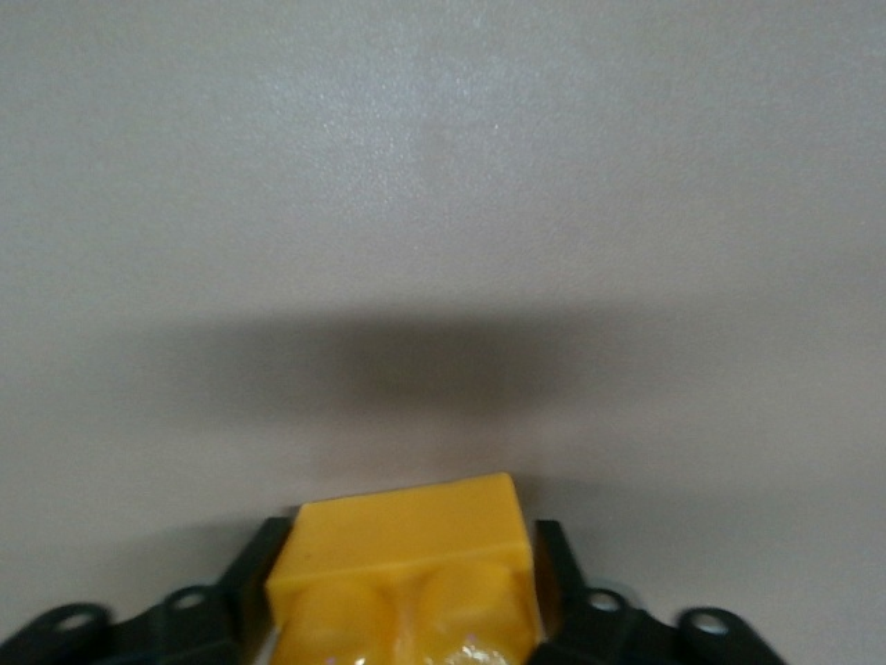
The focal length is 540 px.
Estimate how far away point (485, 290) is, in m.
0.141
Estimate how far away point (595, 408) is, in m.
0.151
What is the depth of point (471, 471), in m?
0.155
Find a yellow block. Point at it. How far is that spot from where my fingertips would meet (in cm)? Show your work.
Where the fingertips would meet: pixel (413, 541), depth: about 16.4 cm
Yellow block: pixel (413, 575), depth: about 12.3 cm
Forward = object depth - fingertip depth = 12.3 - 16.4 = -4.1 cm
Right of the fingertips: about 0.2 cm
Down from the fingertips: about -0.8 cm
Total distance = sqrt(forward^2 + right^2 + down^2) = sqrt((-4.1)^2 + 0.2^2 + (-0.8)^2) = 4.2 cm
